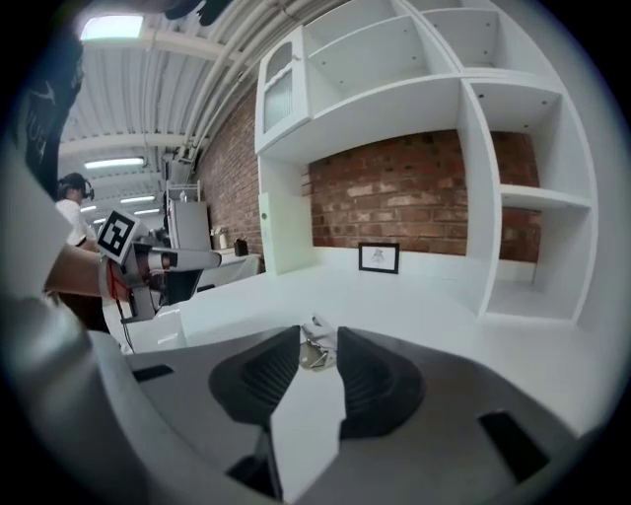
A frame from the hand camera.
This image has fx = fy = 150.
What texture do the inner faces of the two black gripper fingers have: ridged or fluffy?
Ridged
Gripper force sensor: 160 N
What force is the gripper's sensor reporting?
The gripper's force sensor is reporting 160 N.
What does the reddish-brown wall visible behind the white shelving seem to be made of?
It seems to be made of bricks.
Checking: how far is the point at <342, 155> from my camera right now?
Around 0.632 meters.
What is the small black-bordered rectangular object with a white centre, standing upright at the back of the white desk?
Frame
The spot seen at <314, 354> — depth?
Approximately 0.183 meters.
